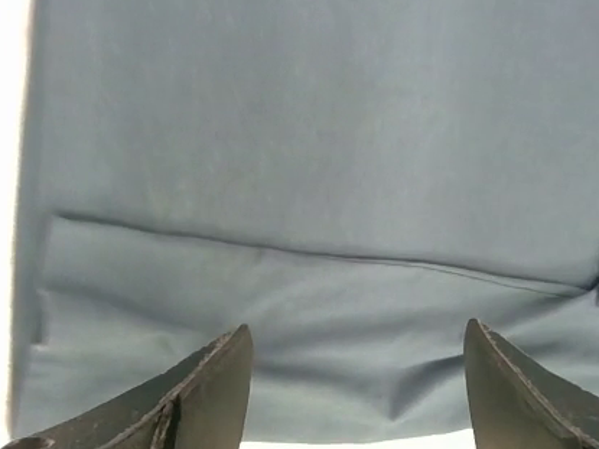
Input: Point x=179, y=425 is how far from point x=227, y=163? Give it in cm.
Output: 22.2
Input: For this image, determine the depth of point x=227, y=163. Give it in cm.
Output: 30.6
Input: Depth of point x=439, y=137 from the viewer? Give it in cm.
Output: 34.6
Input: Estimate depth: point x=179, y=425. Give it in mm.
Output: 94
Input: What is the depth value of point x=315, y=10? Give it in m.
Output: 0.311
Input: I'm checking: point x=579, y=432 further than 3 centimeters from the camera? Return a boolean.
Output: True
